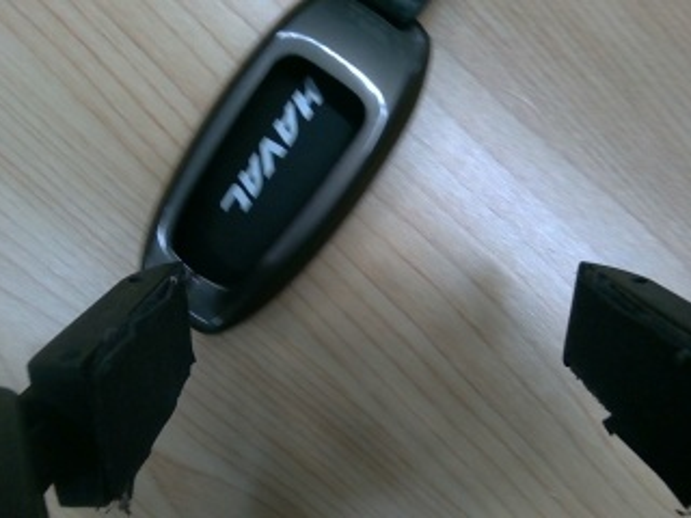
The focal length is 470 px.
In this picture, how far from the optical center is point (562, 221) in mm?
123

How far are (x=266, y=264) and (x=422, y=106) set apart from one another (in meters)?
0.058

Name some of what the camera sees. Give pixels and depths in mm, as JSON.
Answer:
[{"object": "key", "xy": [273, 167], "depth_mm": 114}]

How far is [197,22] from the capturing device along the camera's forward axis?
0.404 ft

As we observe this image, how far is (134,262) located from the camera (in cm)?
12.5

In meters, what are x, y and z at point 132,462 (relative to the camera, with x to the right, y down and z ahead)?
(-0.032, 0.031, 0.070)

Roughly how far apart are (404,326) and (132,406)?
0.239ft

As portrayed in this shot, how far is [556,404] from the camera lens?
0.124 meters

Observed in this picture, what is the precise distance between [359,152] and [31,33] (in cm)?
9.7

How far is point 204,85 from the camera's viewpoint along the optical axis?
0.405 ft

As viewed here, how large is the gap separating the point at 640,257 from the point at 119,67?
146mm

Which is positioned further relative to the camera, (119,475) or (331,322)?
(331,322)

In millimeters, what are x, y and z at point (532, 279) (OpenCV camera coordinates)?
(49, 5, 123)

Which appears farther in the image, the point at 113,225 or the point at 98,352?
the point at 113,225

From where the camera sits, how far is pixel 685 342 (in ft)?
0.216

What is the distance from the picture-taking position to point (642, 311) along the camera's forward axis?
0.244ft

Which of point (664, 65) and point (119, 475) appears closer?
point (119, 475)

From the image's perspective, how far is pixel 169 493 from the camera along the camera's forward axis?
12.7cm
